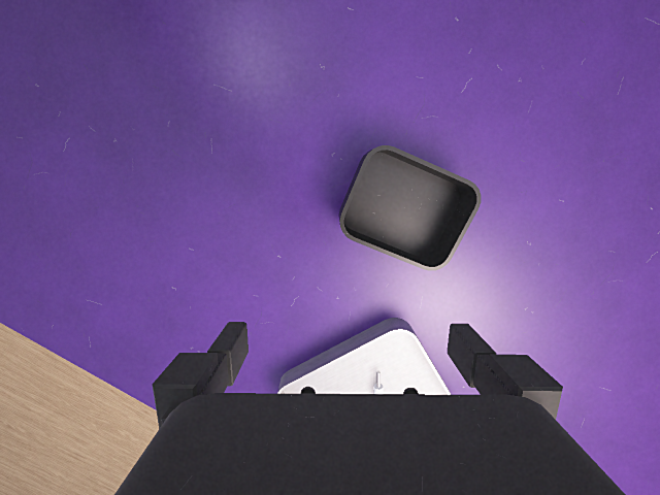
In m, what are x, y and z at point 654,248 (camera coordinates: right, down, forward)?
(0.306, 0.000, 0.272)

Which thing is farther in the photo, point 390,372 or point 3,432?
point 3,432

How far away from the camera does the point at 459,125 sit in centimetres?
24.5

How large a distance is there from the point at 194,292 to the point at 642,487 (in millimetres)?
573

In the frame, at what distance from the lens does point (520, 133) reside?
0.810 ft

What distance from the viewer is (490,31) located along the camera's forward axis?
22.7 centimetres

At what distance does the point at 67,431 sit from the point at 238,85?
159.0cm

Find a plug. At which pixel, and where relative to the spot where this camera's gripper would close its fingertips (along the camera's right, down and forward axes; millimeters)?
(378, 386), offset (42, 96, 145)

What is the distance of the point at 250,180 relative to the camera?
0.846 feet

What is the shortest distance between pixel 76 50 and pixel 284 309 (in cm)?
27.8

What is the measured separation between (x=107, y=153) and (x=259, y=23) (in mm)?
169

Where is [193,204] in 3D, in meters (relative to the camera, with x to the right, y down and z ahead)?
(-0.125, -0.039, 0.264)

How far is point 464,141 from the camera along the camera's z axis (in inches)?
9.79

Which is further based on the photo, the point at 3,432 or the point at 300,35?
the point at 3,432

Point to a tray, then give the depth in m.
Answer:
[408, 207], 0.260 m

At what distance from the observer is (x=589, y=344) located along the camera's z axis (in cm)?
29.9

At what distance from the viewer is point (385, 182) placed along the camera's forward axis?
0.255 m

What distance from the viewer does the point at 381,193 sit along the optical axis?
257mm

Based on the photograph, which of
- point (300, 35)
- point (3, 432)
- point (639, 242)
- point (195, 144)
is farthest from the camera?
point (3, 432)
